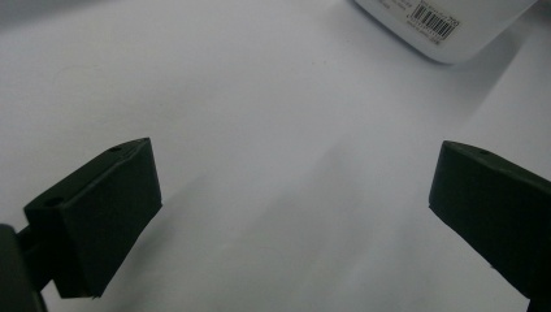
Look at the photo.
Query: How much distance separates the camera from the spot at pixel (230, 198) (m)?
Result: 0.119 m
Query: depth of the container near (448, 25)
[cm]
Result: 17.2 cm
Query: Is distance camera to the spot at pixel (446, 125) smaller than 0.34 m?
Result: yes
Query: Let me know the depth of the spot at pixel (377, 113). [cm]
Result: 16.1 cm
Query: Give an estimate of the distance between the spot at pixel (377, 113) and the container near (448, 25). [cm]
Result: 7.5 cm
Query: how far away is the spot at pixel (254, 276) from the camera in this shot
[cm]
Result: 10.6 cm
